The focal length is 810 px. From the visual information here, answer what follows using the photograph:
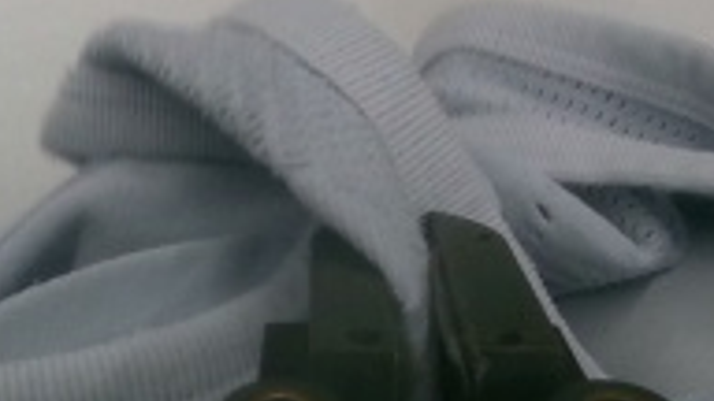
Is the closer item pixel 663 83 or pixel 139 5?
pixel 663 83

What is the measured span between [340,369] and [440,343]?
0.045ft

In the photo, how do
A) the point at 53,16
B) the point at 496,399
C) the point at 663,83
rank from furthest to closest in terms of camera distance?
1. the point at 53,16
2. the point at 663,83
3. the point at 496,399

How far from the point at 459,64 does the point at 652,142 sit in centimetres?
4.2

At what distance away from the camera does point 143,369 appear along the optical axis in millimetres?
95

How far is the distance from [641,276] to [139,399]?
98mm

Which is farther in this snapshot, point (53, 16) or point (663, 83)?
point (53, 16)

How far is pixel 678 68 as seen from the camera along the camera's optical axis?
6.30 inches

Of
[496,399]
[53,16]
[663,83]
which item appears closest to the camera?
[496,399]

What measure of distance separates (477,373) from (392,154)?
1.47 inches

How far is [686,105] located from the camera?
0.528 feet

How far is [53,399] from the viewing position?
0.298ft

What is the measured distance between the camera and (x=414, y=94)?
0.111 m

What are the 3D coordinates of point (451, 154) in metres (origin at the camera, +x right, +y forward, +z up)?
(0.013, 0.114, 0.006)

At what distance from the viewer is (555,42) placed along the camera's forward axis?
16.7 cm

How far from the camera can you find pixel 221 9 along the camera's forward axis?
0.272 metres

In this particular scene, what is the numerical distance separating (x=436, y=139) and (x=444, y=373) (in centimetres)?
3.8

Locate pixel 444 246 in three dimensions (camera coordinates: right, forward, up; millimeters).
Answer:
(10, 97, -6)

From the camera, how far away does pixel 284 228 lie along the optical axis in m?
0.120

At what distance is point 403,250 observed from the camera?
98 mm

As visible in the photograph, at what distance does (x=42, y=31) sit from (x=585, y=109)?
16.4cm

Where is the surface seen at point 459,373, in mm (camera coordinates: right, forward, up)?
(10, 79, -17)
